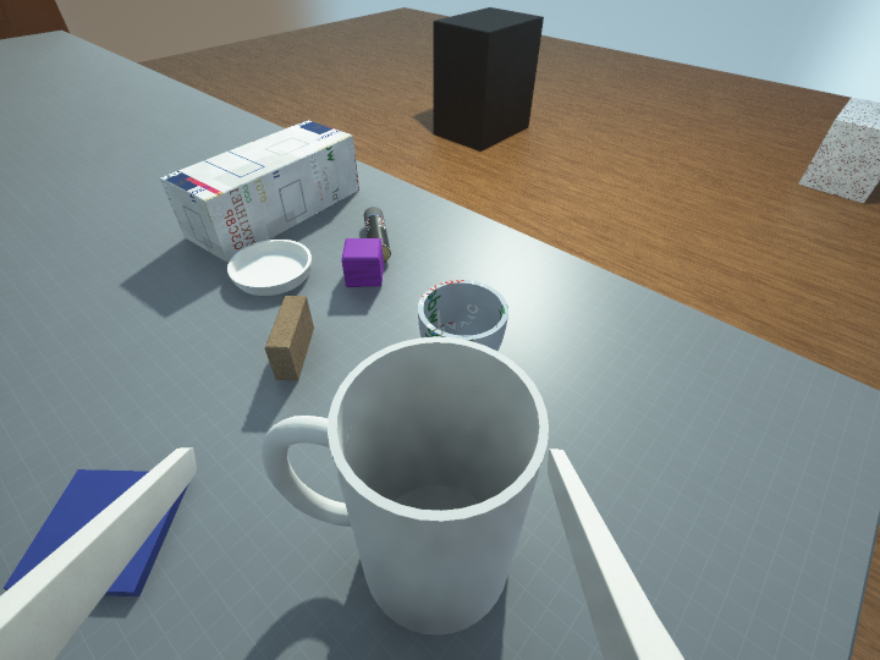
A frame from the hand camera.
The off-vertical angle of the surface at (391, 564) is 0 deg.
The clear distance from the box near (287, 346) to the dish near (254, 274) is 4.1 cm.
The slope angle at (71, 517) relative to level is 0 deg.
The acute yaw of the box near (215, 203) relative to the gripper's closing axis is 54 deg.
